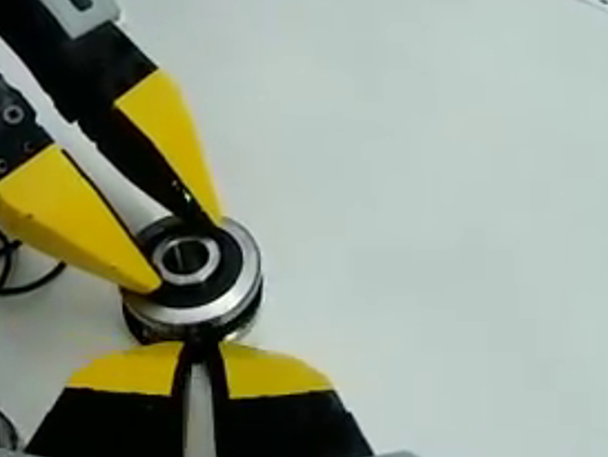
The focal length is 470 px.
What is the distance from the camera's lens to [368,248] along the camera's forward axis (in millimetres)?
159

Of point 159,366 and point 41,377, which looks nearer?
point 159,366

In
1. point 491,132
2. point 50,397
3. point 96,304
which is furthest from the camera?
point 491,132

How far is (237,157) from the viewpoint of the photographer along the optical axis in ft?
0.627

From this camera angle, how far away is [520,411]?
11.8 centimetres

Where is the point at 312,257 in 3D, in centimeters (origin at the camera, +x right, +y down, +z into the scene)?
(0.3, 1.0, 15.6)

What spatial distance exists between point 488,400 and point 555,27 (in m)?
0.282

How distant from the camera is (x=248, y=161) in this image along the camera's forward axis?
0.190 m

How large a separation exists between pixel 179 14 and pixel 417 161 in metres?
0.212

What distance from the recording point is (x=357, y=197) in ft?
0.577

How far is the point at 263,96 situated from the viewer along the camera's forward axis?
0.222 m

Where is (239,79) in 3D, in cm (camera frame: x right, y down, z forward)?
(-3.3, -7.7, 23.5)

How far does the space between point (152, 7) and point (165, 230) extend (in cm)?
25.2

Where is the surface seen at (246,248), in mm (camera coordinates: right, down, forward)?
(-16, 6, 135)

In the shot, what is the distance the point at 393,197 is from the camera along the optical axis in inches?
6.93

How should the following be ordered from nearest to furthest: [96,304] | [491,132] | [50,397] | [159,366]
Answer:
[159,366], [50,397], [96,304], [491,132]

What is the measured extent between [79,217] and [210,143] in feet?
0.328

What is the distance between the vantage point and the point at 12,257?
0.488ft

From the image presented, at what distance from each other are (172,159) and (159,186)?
0.45 inches

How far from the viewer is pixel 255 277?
13.0 centimetres

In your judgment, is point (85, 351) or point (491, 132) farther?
point (491, 132)

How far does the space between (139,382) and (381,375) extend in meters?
0.068

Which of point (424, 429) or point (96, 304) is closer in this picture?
point (424, 429)
